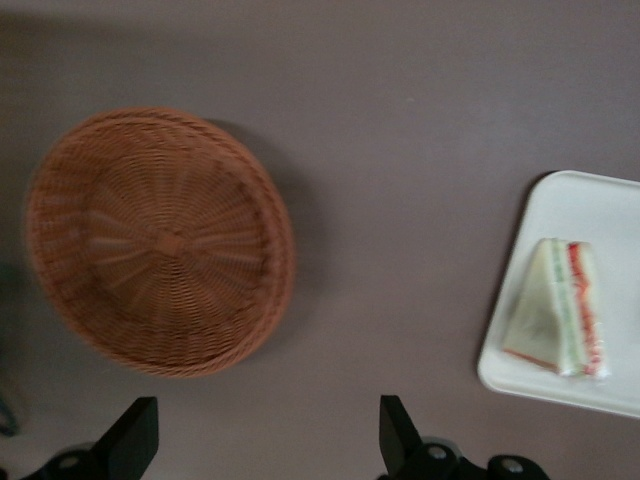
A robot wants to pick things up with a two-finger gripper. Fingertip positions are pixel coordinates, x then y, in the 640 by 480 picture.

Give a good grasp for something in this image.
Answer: [[539, 368], [608, 320]]

